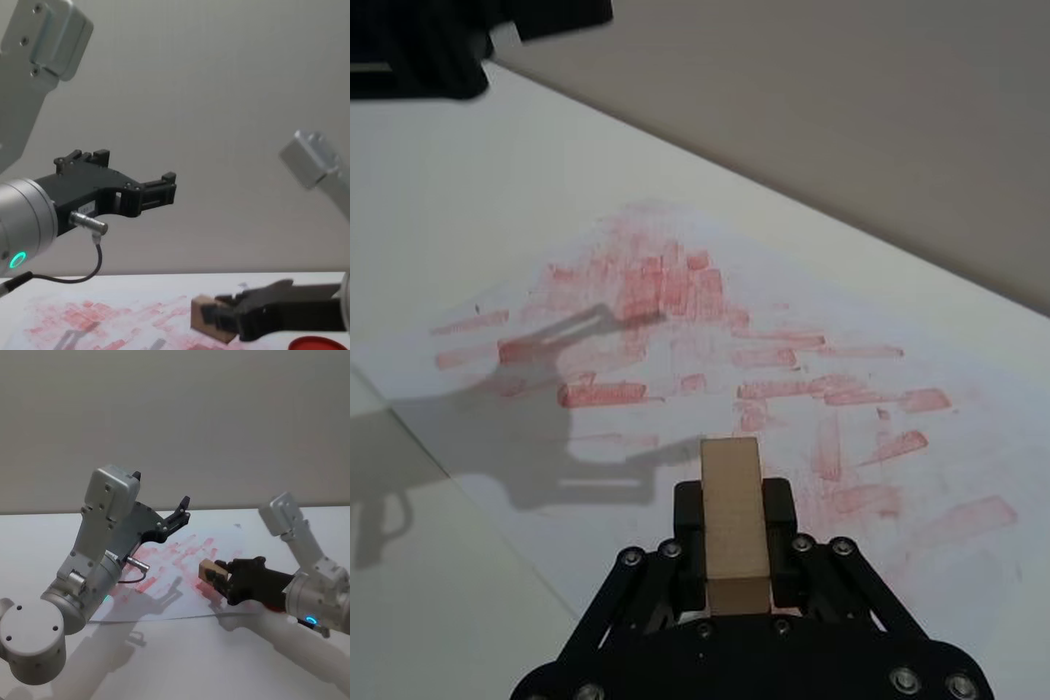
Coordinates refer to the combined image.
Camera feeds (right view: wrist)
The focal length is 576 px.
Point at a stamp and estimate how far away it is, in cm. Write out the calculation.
Pixel: (734, 530)
Edges: (702, 526), (764, 523)
Span in the image = sqrt((764 - 702)^2 + (526 - 523)^2) = 62 px
True span: about 1.6 cm
Depth = focal length * true span / span in the image = 576 * 1.6 / 62 = 14.9 cm
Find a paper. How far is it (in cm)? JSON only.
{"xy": [734, 366], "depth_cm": 27.7}
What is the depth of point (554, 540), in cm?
22.8
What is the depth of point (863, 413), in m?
0.254
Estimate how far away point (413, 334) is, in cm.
30.7
